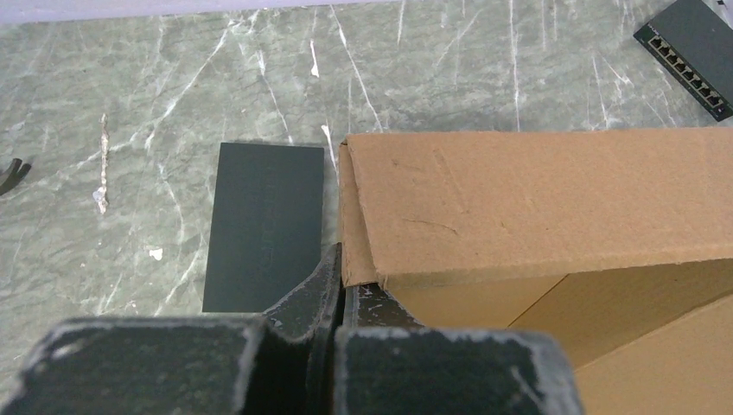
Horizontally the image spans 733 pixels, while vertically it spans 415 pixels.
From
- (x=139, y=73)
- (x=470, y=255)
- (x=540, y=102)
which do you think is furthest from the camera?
(x=540, y=102)

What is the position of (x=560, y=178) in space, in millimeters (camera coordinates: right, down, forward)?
(65, -11, 125)

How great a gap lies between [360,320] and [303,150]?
30.5 centimetres

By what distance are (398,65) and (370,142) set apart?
34.1 cm

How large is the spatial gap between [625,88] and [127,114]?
1.932ft

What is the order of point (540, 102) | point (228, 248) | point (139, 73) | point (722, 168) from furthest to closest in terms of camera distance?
1. point (540, 102)
2. point (139, 73)
3. point (228, 248)
4. point (722, 168)

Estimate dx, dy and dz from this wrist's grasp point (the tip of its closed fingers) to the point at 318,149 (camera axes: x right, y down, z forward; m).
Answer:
(-0.040, -0.077, 0.219)

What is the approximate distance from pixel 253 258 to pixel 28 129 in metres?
0.263

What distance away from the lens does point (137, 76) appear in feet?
1.282

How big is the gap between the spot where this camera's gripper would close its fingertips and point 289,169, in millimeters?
227

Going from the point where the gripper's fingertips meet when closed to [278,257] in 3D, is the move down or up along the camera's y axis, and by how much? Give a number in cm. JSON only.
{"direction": "down", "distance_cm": 2.5}

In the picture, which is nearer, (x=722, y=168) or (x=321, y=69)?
(x=722, y=168)

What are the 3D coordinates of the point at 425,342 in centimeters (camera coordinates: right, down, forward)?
(0.5, 1.2, 3.3)

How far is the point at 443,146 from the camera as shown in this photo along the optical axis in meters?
0.132

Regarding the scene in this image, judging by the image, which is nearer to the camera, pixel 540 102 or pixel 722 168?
pixel 722 168

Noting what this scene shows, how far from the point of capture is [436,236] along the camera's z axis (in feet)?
0.351

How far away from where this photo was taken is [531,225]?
4.38 inches

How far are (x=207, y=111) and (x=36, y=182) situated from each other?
169mm

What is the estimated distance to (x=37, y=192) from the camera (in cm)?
34.7

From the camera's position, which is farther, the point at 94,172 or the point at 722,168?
the point at 94,172

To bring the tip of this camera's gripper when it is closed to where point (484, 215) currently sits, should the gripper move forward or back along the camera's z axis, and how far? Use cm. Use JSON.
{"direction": "back", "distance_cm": 3.7}

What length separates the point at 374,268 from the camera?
10.2 cm

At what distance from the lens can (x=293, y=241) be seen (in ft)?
1.122

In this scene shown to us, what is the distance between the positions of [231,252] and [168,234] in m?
0.072

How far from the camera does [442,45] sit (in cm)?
45.3

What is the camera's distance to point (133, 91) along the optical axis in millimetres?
386

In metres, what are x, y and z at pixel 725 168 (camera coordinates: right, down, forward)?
(0.130, -0.015, 0.134)
